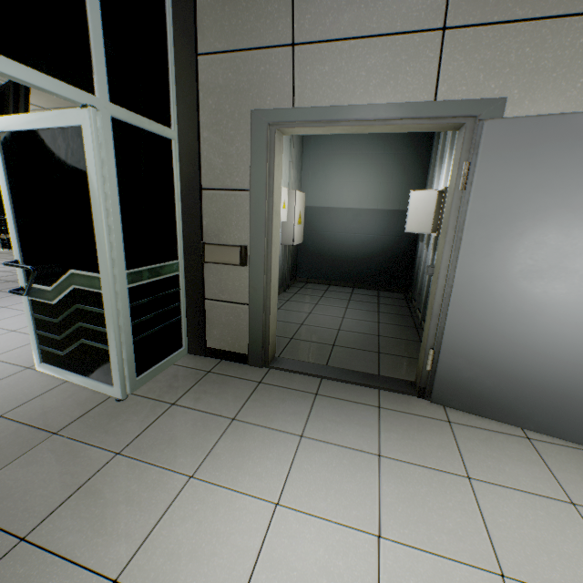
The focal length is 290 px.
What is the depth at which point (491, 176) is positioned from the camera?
1856 millimetres

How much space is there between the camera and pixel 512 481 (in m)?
1.68

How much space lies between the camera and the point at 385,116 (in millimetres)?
2016

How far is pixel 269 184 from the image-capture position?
2373 millimetres

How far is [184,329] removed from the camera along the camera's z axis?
113 inches

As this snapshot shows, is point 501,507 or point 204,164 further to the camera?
point 204,164

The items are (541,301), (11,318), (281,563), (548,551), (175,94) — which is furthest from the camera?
(11,318)

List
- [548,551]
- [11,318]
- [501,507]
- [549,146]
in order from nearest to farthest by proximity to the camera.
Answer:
1. [548,551]
2. [501,507]
3. [549,146]
4. [11,318]

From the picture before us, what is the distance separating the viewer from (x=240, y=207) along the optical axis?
2.50 m

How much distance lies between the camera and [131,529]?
1.33 meters

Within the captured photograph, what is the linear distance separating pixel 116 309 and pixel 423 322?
11.9ft

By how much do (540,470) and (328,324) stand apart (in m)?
2.50

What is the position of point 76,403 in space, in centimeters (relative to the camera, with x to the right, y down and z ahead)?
(-159, 83, 216)

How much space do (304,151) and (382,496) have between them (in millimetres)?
5740

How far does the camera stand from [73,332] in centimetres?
227

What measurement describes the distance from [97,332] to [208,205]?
134cm

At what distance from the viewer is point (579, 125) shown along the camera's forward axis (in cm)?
164

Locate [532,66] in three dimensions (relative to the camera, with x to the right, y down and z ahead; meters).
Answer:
(1.47, -1.37, 1.77)

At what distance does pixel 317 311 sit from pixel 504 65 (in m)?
3.33

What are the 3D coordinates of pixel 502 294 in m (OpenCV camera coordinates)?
(1.42, 0.02, 1.96)

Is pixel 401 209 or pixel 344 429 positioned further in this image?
pixel 401 209

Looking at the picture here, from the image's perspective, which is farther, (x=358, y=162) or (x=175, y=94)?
(x=358, y=162)

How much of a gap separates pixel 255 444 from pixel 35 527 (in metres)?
1.08
